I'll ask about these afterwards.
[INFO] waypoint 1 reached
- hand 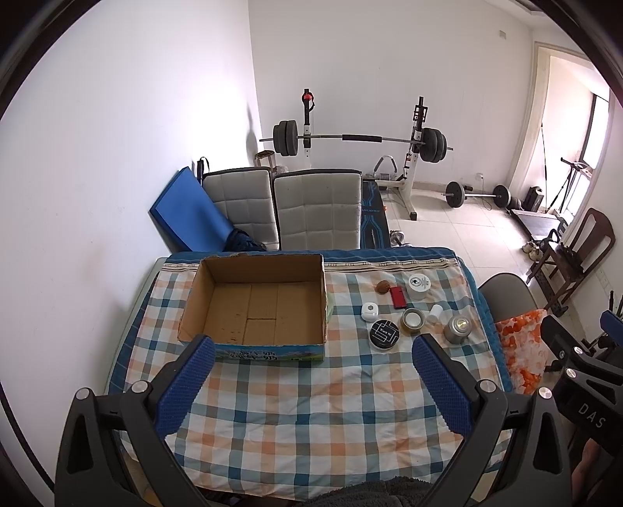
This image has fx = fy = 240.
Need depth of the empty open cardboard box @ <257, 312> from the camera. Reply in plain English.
The empty open cardboard box @ <257, 312> appears at a camera distance of 59 cm.
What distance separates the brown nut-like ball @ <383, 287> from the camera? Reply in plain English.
The camera sees the brown nut-like ball @ <383, 287> at a depth of 62 cm.
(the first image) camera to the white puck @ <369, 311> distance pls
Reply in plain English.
The distance between the lens and the white puck @ <369, 311> is 57 cm.
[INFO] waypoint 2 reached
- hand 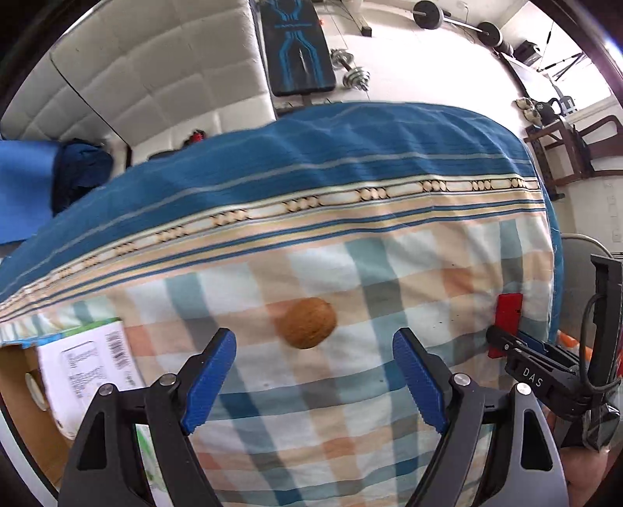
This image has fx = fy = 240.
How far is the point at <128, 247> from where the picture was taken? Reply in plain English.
From the lens, the point at <128, 247> is about 13 cm away.
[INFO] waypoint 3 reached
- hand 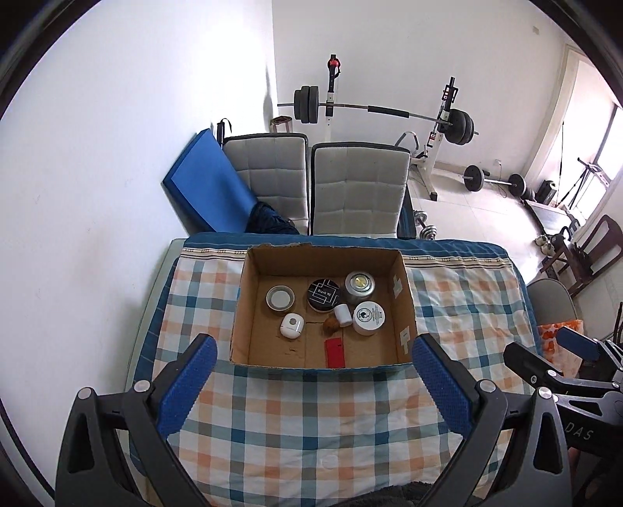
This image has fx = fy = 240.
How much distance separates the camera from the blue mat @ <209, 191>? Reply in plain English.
In camera coordinates, the blue mat @ <209, 191> has a depth of 73 cm.
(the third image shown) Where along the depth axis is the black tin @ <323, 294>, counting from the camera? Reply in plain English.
Relative to the camera, the black tin @ <323, 294> sits at a depth of 50 cm.
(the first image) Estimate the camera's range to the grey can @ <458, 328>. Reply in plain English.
Seen from the camera, the grey can @ <458, 328> lies at a depth of 49 cm.
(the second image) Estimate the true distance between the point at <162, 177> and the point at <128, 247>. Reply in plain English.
As the crow flies, the point at <162, 177> to the point at <128, 247> is 6 cm.
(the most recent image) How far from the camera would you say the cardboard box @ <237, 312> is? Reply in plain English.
The depth of the cardboard box @ <237, 312> is 40 cm.
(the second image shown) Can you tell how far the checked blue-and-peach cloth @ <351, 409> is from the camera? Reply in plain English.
The z-distance from the camera to the checked blue-and-peach cloth @ <351, 409> is 15 cm.
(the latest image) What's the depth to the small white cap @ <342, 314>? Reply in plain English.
The distance between the camera and the small white cap @ <342, 314> comes out to 47 cm.
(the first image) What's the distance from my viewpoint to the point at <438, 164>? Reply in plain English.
The point at <438, 164> is at a depth of 207 cm.
